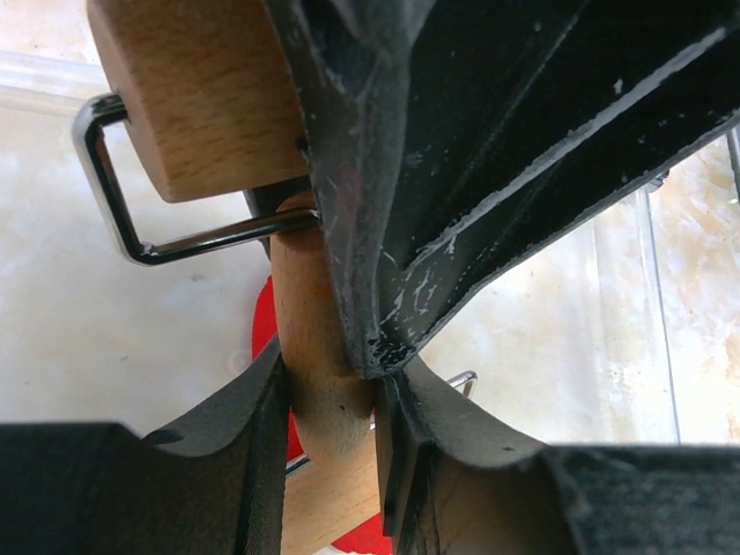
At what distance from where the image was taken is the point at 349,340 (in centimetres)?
8.9

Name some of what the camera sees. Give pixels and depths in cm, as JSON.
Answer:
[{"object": "small wooden roller", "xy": [200, 93], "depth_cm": 5.7}]

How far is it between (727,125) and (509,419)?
17.9 centimetres

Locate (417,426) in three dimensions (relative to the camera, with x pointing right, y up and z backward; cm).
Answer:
(0.8, -2.5, -8.5)

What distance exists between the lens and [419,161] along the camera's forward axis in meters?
0.06

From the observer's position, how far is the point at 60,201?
211 mm

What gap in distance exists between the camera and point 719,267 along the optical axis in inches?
11.65

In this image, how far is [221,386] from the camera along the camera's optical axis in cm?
20.2

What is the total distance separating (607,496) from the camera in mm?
34

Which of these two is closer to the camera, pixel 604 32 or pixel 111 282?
pixel 604 32

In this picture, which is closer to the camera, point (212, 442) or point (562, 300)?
point (212, 442)

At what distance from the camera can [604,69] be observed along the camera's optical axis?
62 millimetres

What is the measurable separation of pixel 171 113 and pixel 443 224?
0.134ft

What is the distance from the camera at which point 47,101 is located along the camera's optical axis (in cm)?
22.5

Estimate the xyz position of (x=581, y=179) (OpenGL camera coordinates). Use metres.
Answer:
(0.034, 0.016, -0.082)

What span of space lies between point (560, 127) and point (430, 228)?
0.02 meters

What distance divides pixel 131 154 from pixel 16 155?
0.159 feet

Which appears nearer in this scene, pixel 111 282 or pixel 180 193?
pixel 180 193
